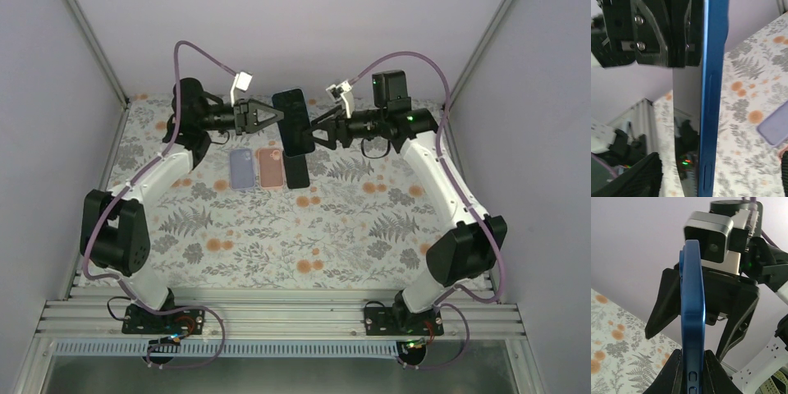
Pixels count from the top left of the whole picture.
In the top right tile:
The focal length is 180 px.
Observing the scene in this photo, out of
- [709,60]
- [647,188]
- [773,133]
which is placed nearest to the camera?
[709,60]

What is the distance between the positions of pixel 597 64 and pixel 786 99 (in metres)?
0.431

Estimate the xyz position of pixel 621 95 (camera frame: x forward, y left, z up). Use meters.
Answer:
(0.827, 0.292, 0.011)

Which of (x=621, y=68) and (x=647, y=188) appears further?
(x=621, y=68)

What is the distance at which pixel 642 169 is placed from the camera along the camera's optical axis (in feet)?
0.257

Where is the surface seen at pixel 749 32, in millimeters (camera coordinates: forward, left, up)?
(754, -266, 293)

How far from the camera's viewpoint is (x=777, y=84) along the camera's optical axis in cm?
49.2

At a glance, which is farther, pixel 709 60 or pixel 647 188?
pixel 647 188

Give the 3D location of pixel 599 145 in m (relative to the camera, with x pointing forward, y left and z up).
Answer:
(0.490, 0.225, -0.119)

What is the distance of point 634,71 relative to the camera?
30.31 inches

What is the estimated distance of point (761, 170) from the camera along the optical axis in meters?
0.381

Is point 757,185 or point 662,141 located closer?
point 757,185

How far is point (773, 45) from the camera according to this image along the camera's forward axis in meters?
0.598

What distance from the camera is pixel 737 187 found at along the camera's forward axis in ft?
1.282

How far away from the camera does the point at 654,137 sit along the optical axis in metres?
0.668

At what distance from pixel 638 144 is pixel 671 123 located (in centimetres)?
13.7

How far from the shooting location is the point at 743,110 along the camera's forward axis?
0.508 metres

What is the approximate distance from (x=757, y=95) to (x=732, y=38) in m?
0.352

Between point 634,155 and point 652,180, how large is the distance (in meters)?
0.532

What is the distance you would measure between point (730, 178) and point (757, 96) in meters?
0.242

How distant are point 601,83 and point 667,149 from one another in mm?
401

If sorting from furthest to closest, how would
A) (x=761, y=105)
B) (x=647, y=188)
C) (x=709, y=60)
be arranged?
(x=761, y=105), (x=647, y=188), (x=709, y=60)

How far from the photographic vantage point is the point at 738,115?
50.6cm
